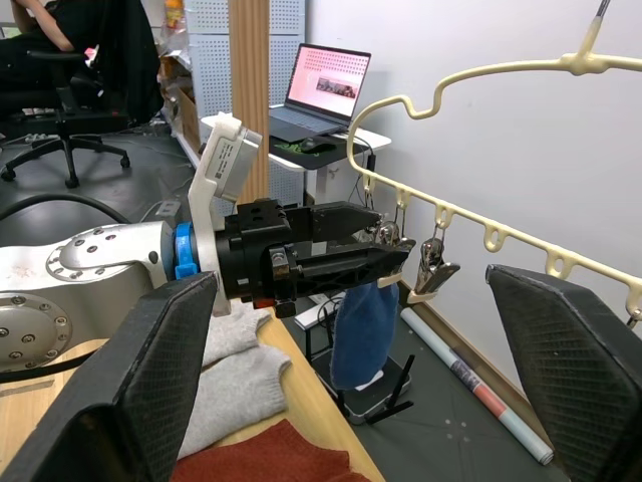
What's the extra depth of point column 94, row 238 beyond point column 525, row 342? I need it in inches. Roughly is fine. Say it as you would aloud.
Five inches.
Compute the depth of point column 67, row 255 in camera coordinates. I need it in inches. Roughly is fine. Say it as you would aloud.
Eight inches.
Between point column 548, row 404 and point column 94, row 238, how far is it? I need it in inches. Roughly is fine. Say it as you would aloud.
Nine inches.
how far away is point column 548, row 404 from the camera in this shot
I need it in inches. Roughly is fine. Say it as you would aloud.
Three inches.
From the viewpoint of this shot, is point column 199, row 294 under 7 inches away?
Yes.
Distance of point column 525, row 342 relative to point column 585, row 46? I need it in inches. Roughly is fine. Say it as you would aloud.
Six inches.
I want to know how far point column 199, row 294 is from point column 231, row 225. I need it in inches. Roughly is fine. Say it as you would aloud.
Five inches.
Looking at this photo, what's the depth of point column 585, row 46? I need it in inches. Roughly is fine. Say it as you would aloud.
Seven inches.
